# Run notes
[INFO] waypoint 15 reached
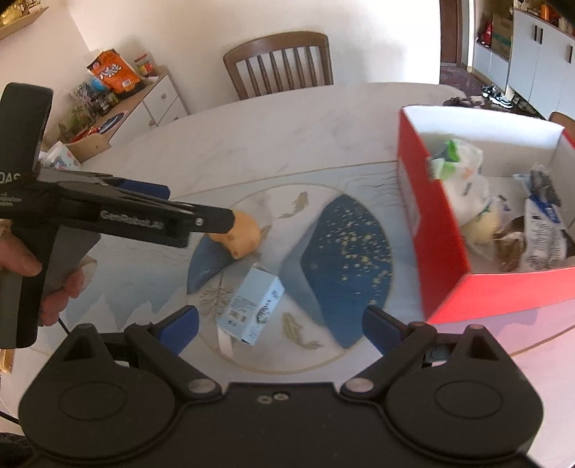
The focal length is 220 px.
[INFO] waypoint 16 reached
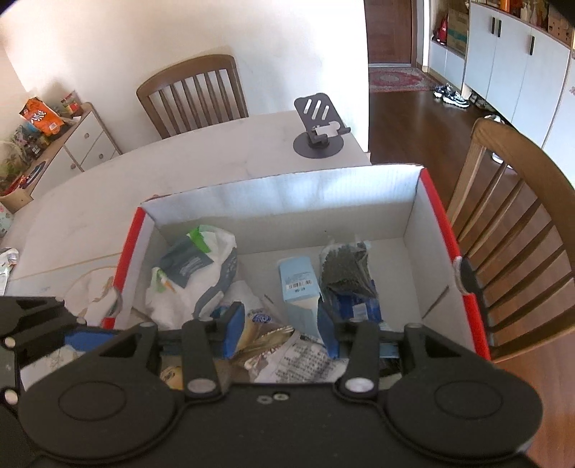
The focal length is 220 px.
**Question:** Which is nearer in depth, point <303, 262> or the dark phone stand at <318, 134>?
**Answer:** Point <303, 262>.

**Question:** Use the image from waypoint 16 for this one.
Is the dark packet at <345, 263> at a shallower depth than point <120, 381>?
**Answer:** No.

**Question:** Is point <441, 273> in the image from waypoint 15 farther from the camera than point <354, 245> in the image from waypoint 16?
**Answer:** No.

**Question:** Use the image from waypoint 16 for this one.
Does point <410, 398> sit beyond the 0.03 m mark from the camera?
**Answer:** Yes.

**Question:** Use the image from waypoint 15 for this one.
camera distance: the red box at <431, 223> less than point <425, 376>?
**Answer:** No.

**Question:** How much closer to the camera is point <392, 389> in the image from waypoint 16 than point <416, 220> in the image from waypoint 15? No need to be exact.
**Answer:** 0.16 m.

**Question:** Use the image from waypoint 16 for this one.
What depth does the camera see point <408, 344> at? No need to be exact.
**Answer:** About 0.07 m.

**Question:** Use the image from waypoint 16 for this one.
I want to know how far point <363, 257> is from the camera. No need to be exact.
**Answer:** About 0.19 m.

